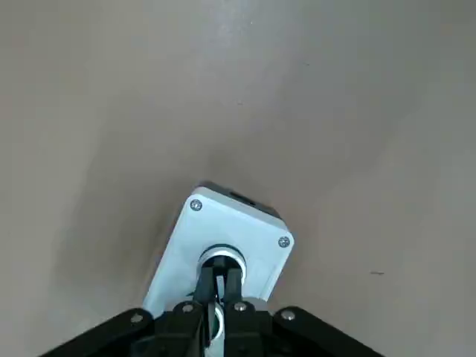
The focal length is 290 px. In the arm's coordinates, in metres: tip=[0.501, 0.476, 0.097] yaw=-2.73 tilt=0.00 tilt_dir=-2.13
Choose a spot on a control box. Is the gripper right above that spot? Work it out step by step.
Control box: pixel (253, 236)
Going straight down, the gripper lands at: (228, 234)
Gap right in the image ≈ 0.018 m
Gap up in the image ≈ 0.018 m
Image right, in the arm's axes = (cos(yaw), sin(yaw)) = (cos(-2.73), sin(-2.73)) = (-0.916, -0.400)
Image up, in the arm's axes = (-sin(yaw), cos(yaw)) = (0.400, -0.916)
Move = gap right · image right + gap up · image up = 0.018 · (-0.916, -0.400) + 0.018 · (0.400, -0.916) = (-0.009, -0.024) m
Goal = tip + move = (0.501, 0.476) + (-0.009, -0.024) = (0.492, 0.452) m
Length of the move = √((-0.009)² + (-0.024)²) = 0.026 m
Lined up (within 0.02 m)? 0.026 ≥ 0.02, so no
